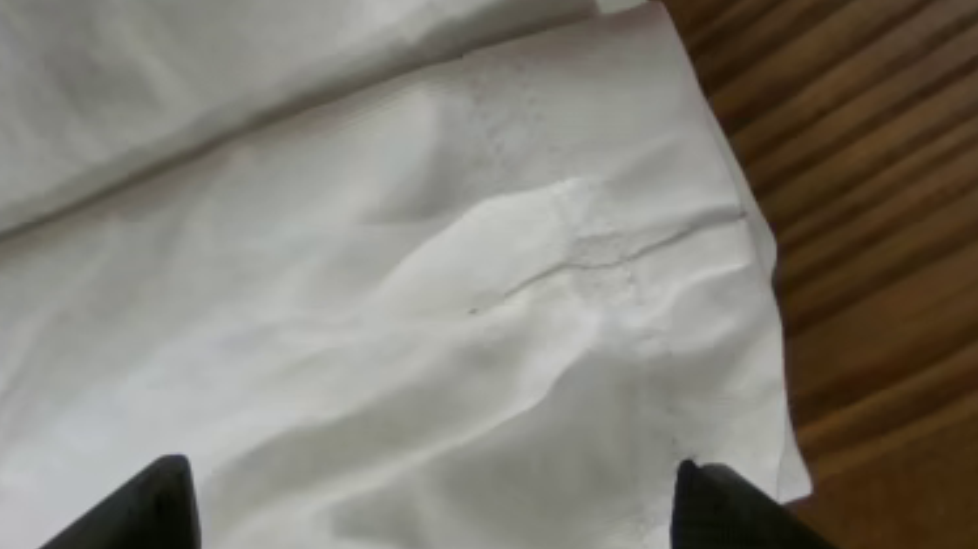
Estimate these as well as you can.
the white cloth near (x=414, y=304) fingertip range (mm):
58
